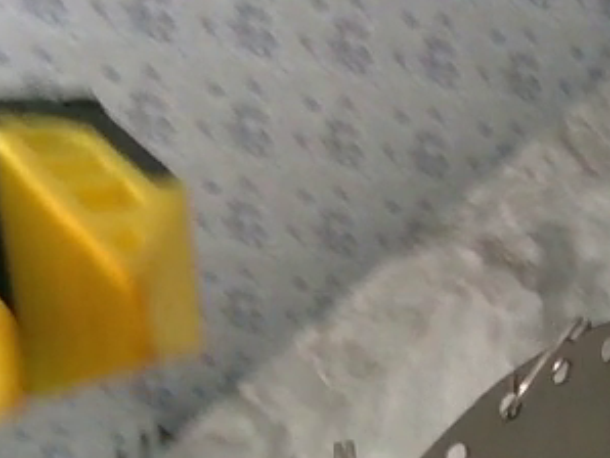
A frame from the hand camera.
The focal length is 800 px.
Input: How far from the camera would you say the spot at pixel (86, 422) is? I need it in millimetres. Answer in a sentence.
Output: The spot at pixel (86, 422) appears at a camera distance of 769 mm.
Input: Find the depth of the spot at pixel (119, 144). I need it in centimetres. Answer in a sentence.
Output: In this image, the depth of the spot at pixel (119, 144) is roughly 16.2 cm.
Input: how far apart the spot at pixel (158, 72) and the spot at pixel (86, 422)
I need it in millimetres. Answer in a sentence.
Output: The spot at pixel (158, 72) and the spot at pixel (86, 422) are 339 mm apart.
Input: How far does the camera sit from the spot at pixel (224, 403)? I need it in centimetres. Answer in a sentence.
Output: The camera is separated from the spot at pixel (224, 403) by 72.6 cm.
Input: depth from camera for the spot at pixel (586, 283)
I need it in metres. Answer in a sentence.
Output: The spot at pixel (586, 283) is at a depth of 0.527 m.
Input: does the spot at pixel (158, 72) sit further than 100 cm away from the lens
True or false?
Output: false
